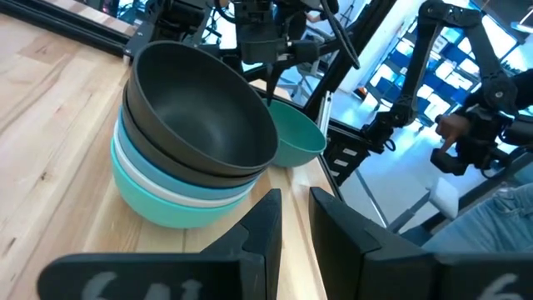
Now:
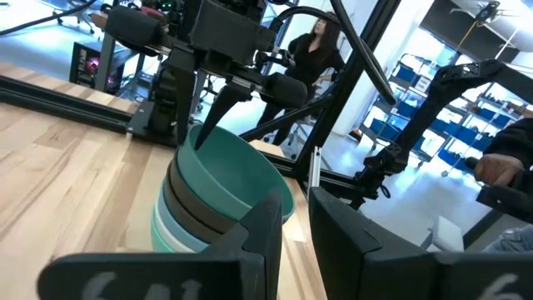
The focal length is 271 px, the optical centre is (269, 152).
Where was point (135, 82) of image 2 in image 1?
[133, 14]
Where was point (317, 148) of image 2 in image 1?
[329, 93]
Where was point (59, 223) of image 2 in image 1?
[50, 141]
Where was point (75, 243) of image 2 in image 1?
[69, 162]
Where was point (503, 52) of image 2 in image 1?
[530, 14]
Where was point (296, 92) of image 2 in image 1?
moved
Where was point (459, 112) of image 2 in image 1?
[470, 78]
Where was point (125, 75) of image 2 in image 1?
[122, 4]
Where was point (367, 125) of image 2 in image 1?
[373, 84]
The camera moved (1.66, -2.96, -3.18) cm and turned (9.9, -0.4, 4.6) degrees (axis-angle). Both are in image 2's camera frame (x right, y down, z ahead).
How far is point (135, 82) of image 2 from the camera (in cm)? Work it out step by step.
Same point in image 1: (133, 14)
Lens distortion: small
Corrected for the turn = (133, 14) rotated by (-9.9, 0.4, -4.6) degrees = (136, 79)
Shift in y = 79 − 82 = -3 px, too small to triangulate
Depth ≈ 241.3 cm
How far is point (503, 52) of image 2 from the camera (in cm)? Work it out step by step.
Same point in image 1: (530, 14)
Lens distortion: small
Corrected for the turn = (530, 14) rotated by (-9.9, 0.4, -4.6) degrees = (505, 49)
Shift in y = 49 − 52 = -3 px, too small to triangulate
Depth ≈ 479.9 cm
